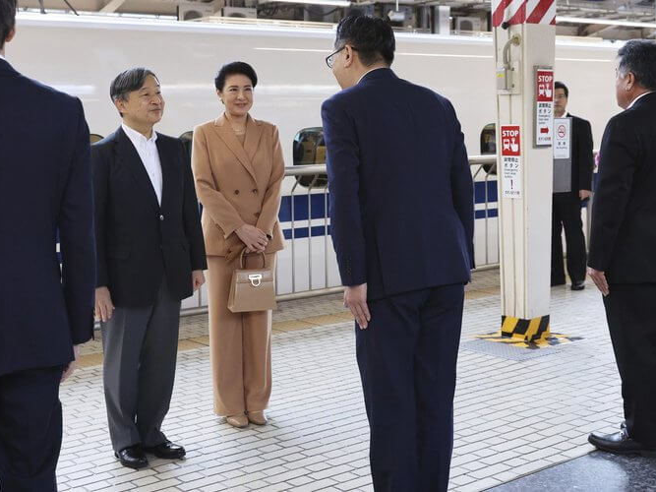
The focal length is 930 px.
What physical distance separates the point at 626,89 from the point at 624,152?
340 mm

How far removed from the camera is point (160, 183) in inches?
177

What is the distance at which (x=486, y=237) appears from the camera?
9.73 m

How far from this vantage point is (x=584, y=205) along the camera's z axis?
10742 mm

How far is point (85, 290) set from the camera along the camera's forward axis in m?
2.79

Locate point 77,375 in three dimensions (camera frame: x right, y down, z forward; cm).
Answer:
(-166, 86, 622)

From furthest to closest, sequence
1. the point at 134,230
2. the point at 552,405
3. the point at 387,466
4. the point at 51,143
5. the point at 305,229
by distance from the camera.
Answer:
the point at 305,229, the point at 552,405, the point at 134,230, the point at 387,466, the point at 51,143

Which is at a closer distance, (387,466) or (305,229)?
(387,466)

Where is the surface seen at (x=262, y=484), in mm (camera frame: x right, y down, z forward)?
(-295, 1070, 4188)

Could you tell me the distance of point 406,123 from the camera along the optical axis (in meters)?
3.37

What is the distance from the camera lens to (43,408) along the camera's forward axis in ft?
8.87

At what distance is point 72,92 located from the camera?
707 cm

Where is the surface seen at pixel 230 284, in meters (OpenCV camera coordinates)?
(-0.53, 0.21, 5.10)

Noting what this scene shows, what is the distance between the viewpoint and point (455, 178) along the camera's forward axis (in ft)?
11.7

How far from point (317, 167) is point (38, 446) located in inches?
209

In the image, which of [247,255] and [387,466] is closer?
[387,466]

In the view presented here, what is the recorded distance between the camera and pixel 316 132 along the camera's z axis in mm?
8427

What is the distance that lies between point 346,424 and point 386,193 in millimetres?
2081

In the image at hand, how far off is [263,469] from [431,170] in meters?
1.78

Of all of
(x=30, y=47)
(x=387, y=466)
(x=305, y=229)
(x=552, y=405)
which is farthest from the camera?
(x=305, y=229)

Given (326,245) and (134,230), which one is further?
(326,245)

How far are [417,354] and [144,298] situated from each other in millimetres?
1487

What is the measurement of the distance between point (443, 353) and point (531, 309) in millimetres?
3352
